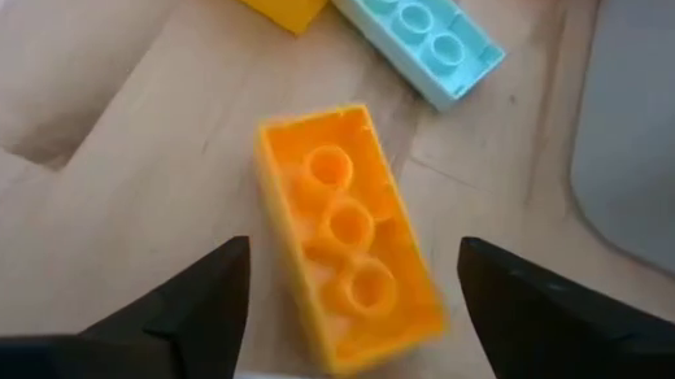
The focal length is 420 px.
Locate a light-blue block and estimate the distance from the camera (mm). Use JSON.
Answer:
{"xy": [416, 22], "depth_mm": 148}

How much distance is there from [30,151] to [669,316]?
207 millimetres

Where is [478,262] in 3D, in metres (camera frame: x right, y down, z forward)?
(0.032, 0.016, 0.096)

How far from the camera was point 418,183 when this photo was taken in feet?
0.456

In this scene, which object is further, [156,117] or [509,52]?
[509,52]

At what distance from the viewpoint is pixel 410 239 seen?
110 mm

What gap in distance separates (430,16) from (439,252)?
0.264 feet

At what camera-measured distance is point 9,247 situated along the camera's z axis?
10.5 centimetres

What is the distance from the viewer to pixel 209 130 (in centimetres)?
12.9

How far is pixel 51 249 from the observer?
10.7 cm

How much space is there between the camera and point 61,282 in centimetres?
10.5

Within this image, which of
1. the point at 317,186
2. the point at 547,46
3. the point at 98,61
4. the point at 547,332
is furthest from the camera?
the point at 547,46

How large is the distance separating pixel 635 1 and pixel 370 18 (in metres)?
0.110

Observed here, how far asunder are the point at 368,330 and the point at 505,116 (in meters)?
0.098

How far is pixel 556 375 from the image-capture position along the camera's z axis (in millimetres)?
72

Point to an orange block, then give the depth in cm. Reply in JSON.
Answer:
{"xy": [347, 252], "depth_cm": 10.5}

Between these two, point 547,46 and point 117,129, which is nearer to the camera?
point 117,129

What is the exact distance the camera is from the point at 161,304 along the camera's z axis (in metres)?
0.069

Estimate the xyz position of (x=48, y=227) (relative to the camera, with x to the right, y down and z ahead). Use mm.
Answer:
(-78, 10, 109)
